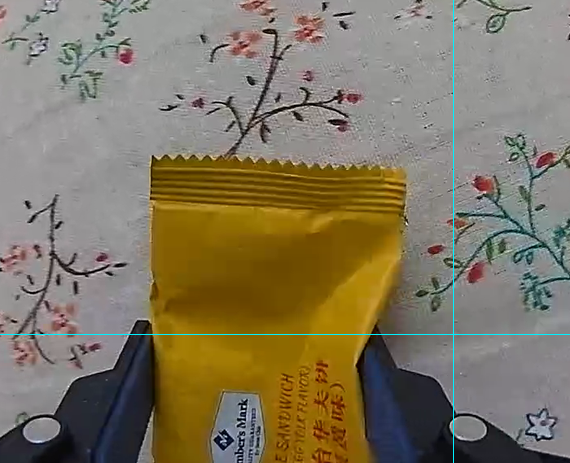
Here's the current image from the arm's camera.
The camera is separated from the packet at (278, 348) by 10.6 centimetres.
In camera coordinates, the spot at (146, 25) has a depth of 15.3 centimetres.
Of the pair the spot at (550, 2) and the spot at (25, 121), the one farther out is the spot at (25, 121).
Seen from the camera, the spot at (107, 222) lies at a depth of 14.5 centimetres.
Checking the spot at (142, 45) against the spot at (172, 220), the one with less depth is the spot at (172, 220).
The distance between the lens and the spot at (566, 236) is 12.0 centimetres.
